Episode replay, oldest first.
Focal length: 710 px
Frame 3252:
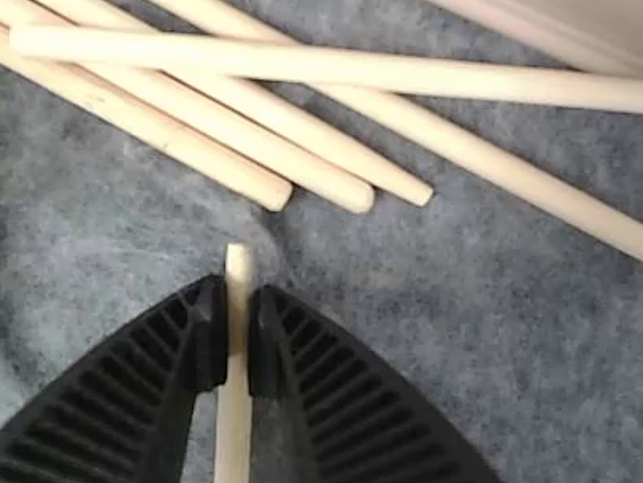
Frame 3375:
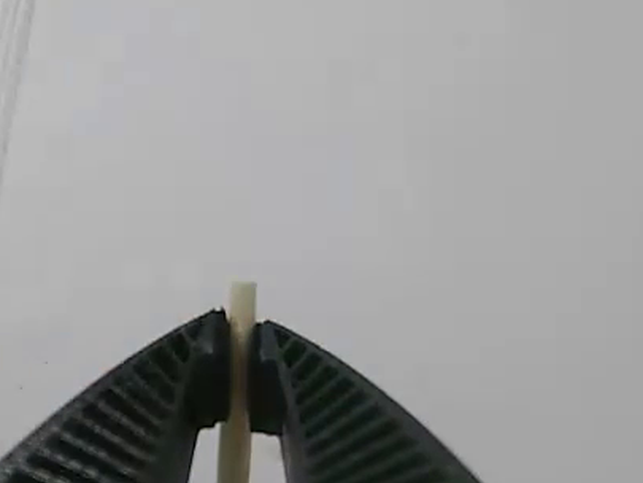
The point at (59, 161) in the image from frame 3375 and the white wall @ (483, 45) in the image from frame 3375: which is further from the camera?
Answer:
The point at (59, 161) in the image from frame 3375.
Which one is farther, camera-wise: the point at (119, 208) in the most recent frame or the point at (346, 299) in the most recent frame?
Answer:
The point at (119, 208) in the most recent frame.
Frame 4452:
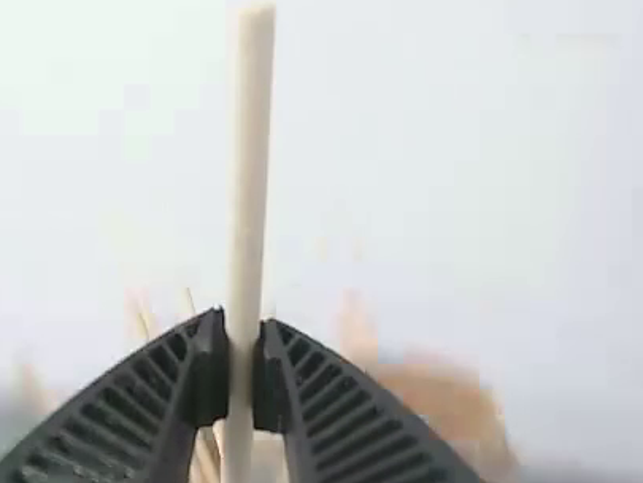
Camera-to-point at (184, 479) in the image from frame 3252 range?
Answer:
12.6 cm.
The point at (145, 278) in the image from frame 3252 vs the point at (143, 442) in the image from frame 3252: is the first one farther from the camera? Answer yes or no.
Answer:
Yes.
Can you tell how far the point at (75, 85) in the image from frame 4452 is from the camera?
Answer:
53.5 cm.
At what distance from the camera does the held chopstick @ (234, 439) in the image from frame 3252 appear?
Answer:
12.2 cm.
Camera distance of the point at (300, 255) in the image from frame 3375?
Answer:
44.8 cm.
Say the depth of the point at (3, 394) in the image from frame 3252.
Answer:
12.3 cm.
